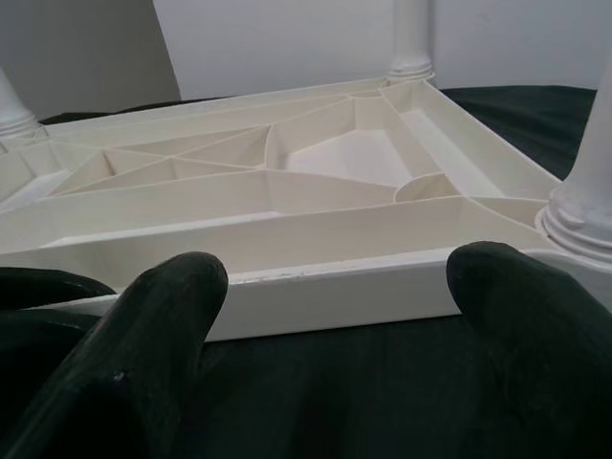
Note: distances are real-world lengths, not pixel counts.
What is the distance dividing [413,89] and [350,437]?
361 mm

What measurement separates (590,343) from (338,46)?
519mm

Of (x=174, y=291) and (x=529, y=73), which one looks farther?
(x=529, y=73)

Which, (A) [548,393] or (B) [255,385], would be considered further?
(B) [255,385]

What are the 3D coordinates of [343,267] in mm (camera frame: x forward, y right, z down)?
(166, 16, 18)

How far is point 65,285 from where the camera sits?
0.151 m

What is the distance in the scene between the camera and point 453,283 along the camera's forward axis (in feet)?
0.323

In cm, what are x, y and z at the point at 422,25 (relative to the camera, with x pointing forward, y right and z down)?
(45.3, 13.4, -23.3)

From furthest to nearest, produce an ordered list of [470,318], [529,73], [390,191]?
[529,73], [390,191], [470,318]

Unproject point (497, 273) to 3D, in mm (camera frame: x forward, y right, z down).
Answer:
(83, 41, 10)

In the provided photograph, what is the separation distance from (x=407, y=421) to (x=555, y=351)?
0.290 ft

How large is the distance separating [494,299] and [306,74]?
525mm

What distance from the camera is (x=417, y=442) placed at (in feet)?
0.430

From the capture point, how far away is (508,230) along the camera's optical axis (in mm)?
163

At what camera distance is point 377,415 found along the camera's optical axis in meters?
0.141

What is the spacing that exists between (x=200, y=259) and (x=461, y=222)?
13.0cm

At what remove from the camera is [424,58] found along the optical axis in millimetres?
465

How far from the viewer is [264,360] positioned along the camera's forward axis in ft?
0.545

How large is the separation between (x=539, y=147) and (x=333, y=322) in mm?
247

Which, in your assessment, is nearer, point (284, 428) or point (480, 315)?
point (480, 315)

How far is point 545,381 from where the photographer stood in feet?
0.217

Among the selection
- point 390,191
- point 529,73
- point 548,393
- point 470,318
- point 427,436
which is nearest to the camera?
point 548,393

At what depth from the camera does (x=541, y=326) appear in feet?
0.223
